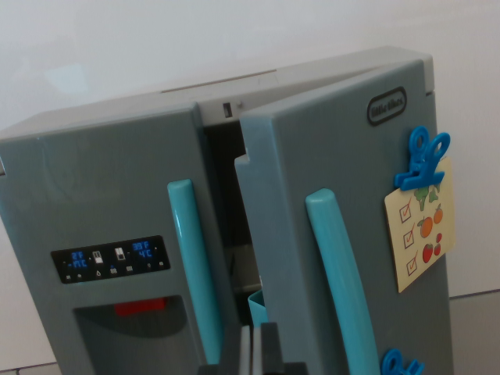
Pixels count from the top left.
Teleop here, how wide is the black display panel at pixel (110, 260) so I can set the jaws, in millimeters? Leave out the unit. 27
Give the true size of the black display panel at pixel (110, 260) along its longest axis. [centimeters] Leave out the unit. 8.4
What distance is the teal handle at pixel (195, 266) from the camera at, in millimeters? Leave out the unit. 344
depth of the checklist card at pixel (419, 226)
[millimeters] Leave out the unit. 343
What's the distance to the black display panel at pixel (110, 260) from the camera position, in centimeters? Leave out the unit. 36.1
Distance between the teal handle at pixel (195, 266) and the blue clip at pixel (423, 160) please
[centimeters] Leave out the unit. 17.7
